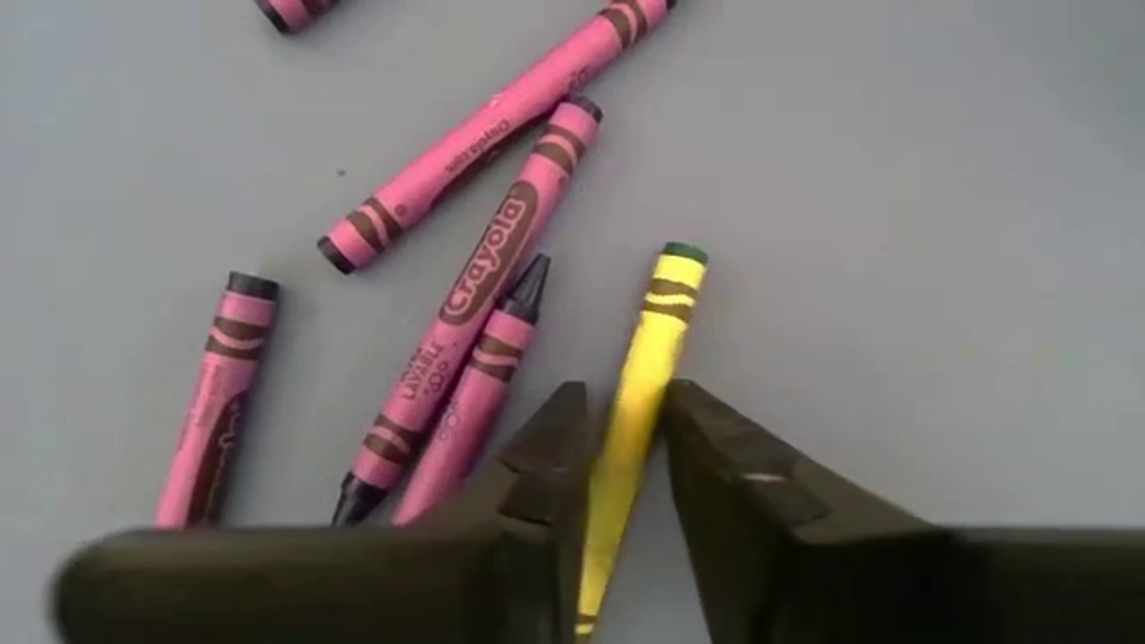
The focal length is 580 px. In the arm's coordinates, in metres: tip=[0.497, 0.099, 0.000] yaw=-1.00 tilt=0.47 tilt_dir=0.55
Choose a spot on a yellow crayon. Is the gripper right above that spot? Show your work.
Yellow crayon: pixel (648, 340)
Spot straight below the gripper: (628, 419)
Gap right in the image ≈ 0.003 m
Gap up in the image ≈ 0.014 m
Image right, in the arm's axes = (cos(yaw), sin(yaw)) = (cos(-1.00), sin(-1.00)) = (0.540, -0.841)
Image up, in the arm's axes = (-sin(yaw), cos(yaw)) = (0.841, 0.540)
Move = gap right * image right + gap up * image up = 0.003 * (0.540, -0.841) + 0.014 * (0.841, 0.540) = (0.013, 0.005) m
New position = tip + move = (0.497, 0.099) + (0.013, 0.005) = (0.510, 0.104) m
Distance to move = sqrt(0.013^2 + 0.005^2) = 0.014 m
Lined up (within 0.02 m)? 0.014 < 0.02, so yes
